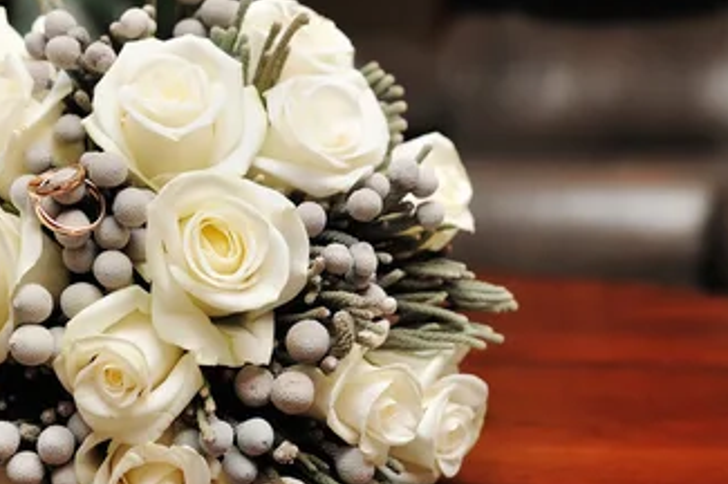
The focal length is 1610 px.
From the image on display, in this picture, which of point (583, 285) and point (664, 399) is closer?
point (664, 399)

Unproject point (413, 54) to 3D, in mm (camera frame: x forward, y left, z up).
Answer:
(2757, -85, 321)

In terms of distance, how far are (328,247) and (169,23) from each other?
0.74ft

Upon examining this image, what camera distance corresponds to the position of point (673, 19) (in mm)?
2940

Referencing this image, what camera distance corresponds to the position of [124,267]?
631 mm

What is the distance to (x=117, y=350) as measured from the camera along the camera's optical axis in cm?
61

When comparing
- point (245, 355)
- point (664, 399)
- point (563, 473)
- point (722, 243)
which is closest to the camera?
point (245, 355)

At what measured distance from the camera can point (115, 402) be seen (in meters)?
0.61

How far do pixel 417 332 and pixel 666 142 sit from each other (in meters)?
2.15

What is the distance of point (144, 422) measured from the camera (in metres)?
0.62

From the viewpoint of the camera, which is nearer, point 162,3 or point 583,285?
point 583,285

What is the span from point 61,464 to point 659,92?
2294 millimetres

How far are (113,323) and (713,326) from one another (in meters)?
0.69

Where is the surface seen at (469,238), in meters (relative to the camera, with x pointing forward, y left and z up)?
(2.22, -0.15, 0.00)

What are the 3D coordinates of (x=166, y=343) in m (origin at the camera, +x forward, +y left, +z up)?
(0.63, 0.08, -0.04)

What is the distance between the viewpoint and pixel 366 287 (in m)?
0.66

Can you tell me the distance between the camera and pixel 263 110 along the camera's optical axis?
657 mm

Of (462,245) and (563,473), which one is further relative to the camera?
(462,245)

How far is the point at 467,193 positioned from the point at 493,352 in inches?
14.0

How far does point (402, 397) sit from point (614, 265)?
158 cm

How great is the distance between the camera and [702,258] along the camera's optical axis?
2.21 meters

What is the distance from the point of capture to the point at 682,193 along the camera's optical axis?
2.27 meters

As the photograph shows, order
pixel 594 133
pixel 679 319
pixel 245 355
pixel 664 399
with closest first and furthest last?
pixel 245 355, pixel 664 399, pixel 679 319, pixel 594 133
